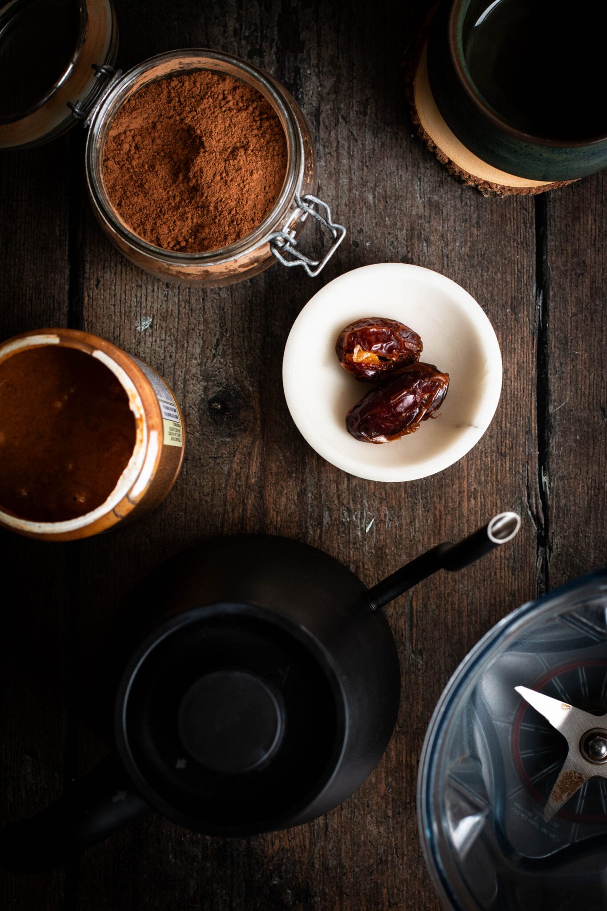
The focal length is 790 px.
Tell me how far into the scene the kettle lid @ (230, 719) sits, measured from the camera. I need it in mm.
Answer:
261
So is the glass jar @ (276, 220) further from the camera than 200 mm, would you say? (yes/no)
Answer:
Yes.
I want to know how far the white ceramic bowl @ (440, 348) is from the pitted date @ (399, 404). I need it in mm.
Answer:
39
